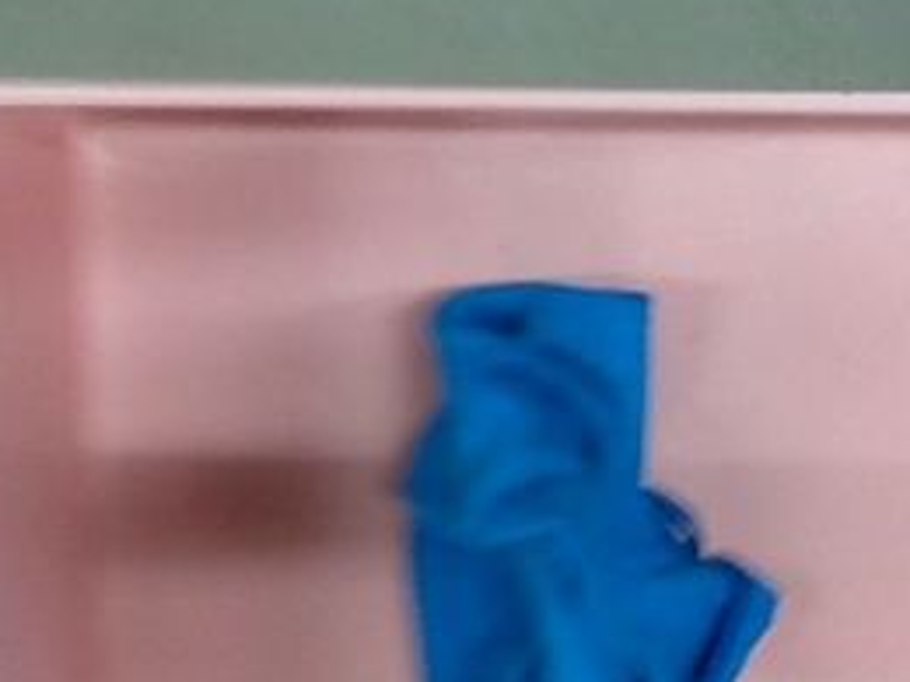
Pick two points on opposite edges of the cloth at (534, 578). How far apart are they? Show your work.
Physical span ≈ 9.6 cm
Edges: (411, 584), (743, 568)
Span in pixels = √((743 − 411)² + (584 − 568)²) = 332 px
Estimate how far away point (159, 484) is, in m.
0.40
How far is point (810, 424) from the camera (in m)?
0.39
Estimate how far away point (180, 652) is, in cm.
41.0
